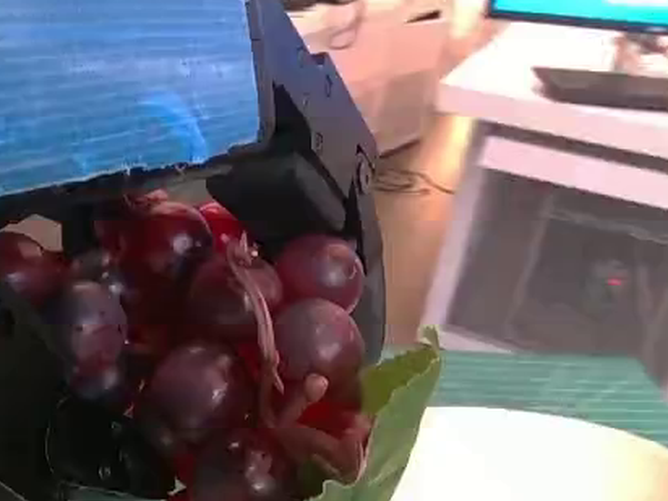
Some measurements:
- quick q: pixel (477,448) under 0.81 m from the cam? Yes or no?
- Yes.
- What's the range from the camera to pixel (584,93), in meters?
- 1.26 m.
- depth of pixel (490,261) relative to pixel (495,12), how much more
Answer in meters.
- 0.44 m.
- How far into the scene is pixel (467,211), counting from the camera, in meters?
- 1.58 m.
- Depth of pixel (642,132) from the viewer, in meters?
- 1.20 m.
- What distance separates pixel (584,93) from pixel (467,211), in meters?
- 0.40 m.
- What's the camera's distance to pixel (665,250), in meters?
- 1.53 m.
